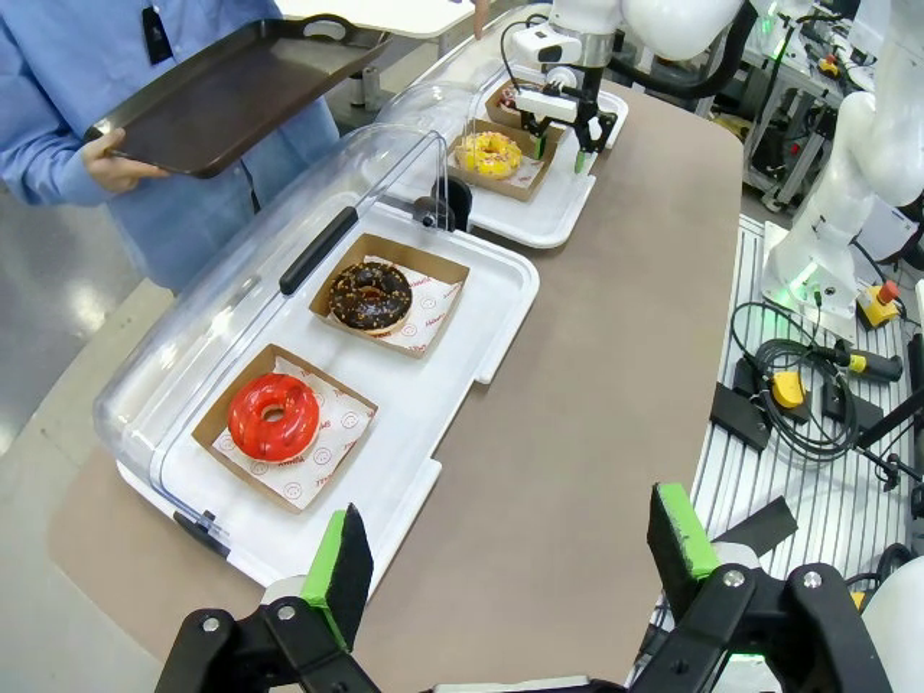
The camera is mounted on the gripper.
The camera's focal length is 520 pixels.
How much jaw opening does the chocolate donut seen at [370, 295] require in meters? Answer in JSON.

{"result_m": 0.090}

What's the camera depth reading for the red donut seen at [275, 412] in meters? Answer in JSON.

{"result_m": 0.494}

Distance of the chocolate donut seen at [370, 295] from the lens in meters? Answer in JSON.

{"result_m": 0.573}

